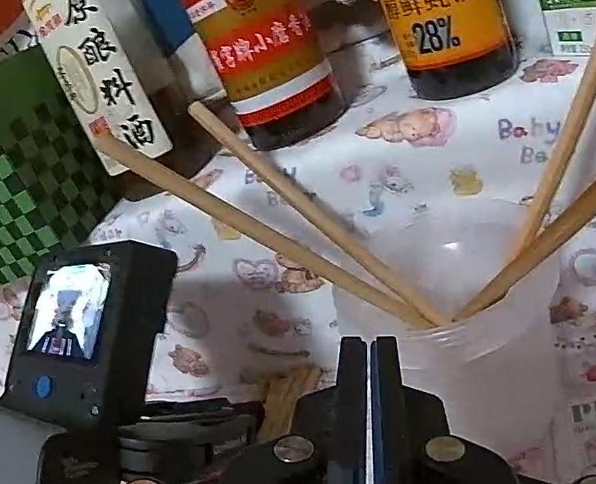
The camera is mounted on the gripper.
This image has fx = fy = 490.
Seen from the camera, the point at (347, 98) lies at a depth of 30.3 cm.
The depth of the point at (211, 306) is 32.0 cm.
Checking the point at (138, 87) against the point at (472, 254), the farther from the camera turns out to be the point at (138, 87).
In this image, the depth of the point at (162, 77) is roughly 29.5 cm.
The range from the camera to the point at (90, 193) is 32.3 cm.
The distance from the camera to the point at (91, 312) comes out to 18.8 cm.
